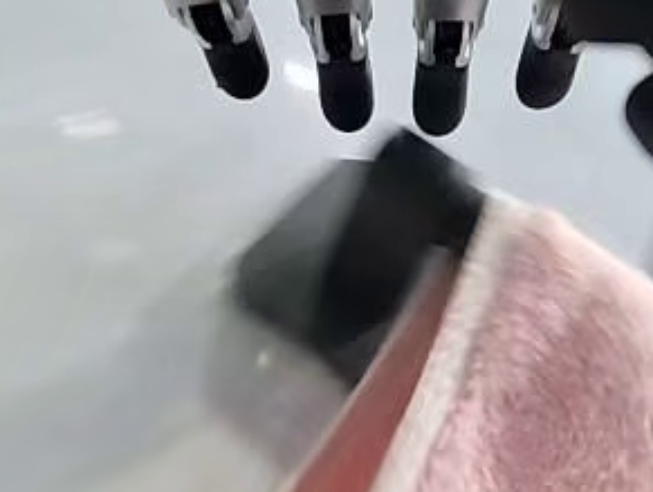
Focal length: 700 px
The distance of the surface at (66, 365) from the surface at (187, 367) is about 2.9 centimeters.
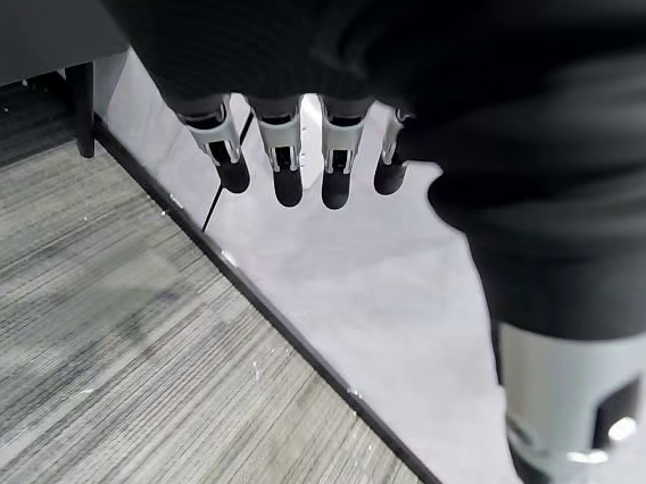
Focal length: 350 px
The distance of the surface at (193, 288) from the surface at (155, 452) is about 27.7 centimeters.
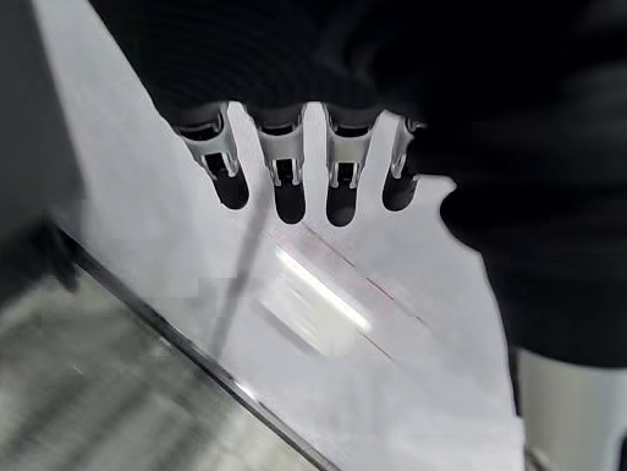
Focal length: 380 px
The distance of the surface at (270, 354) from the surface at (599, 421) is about 43.2 centimeters.
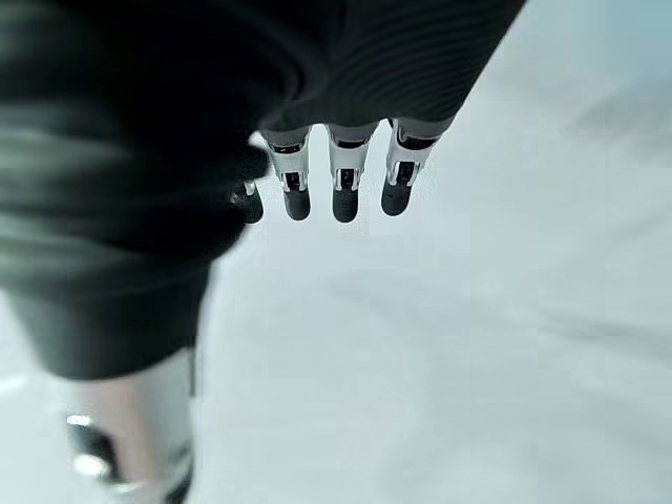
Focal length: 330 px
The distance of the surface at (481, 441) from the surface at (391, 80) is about 24.5 centimeters.
